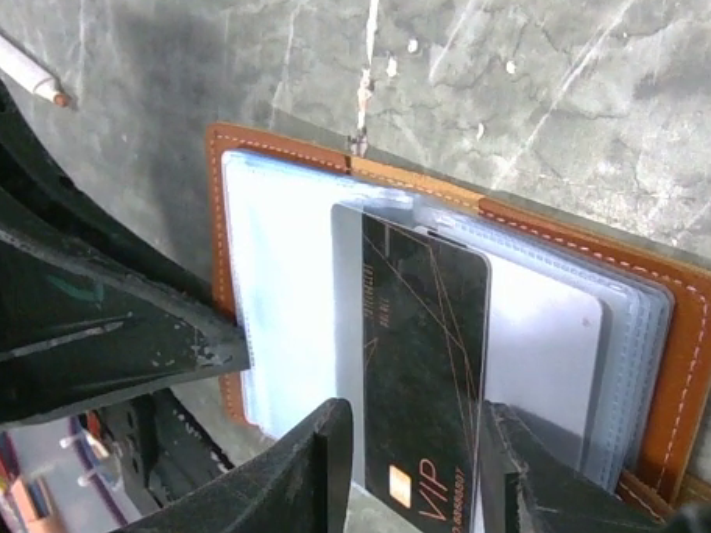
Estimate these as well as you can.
the dark grey VIP credit card at column 423, row 276 ahead of fingertips along the gripper's axis ... 1in
required lateral move for the card holder at column 703, row 292 ... right
camera range to the card holder at column 703, row 292 ... 5in
